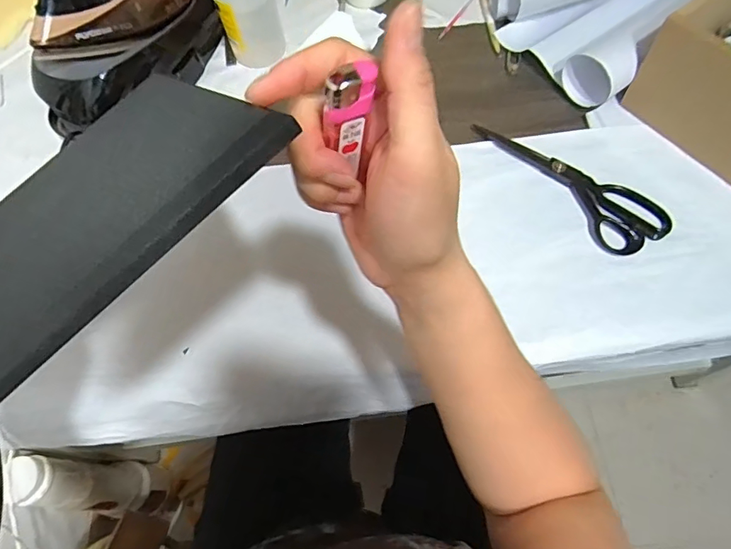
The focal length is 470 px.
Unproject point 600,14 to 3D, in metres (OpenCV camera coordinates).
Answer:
(0.316, -0.349, 0.636)

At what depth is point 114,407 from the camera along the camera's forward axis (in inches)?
19.45

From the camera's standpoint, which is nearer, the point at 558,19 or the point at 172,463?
the point at 558,19

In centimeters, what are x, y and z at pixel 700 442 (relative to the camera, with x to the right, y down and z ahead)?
(72.6, 36.3, 101.0)

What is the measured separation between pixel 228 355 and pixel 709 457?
105.3cm

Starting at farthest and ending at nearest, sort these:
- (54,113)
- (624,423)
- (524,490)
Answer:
(624,423) > (54,113) > (524,490)

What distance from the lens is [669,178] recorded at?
560mm

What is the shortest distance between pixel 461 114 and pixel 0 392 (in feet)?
1.85

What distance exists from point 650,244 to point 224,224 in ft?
1.57

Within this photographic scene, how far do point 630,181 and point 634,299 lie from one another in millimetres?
161

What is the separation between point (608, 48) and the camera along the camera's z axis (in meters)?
0.56

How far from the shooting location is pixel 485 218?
57.1 cm

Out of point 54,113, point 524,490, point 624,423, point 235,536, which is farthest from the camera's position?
point 624,423

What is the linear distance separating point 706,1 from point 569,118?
169 millimetres

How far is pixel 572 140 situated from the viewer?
22.80 inches

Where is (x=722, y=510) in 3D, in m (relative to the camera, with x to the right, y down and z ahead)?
(0.748, 0.495, 0.975)

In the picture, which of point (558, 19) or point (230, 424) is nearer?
point (230, 424)

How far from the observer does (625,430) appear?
1144mm

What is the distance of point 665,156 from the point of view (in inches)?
22.24

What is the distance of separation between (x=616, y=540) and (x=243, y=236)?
45.0 centimetres

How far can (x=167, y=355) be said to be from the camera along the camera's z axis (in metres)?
0.50

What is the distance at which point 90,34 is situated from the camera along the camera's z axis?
1.846 feet

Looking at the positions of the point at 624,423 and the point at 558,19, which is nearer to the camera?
the point at 558,19
